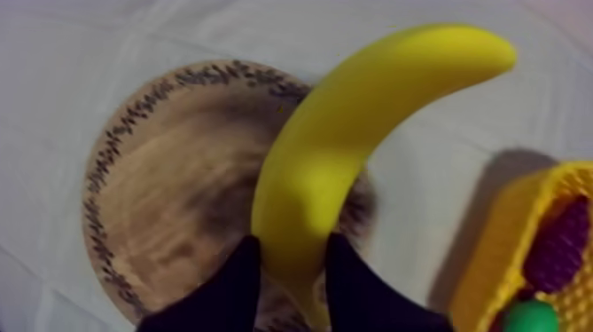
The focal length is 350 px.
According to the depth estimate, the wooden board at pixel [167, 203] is 0.331 m from the camera.
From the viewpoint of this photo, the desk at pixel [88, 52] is 0.350 m away.
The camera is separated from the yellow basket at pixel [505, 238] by 0.249 m.
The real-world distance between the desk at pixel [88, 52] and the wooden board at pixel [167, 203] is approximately 0.217 m.
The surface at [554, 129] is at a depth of 0.323 m.
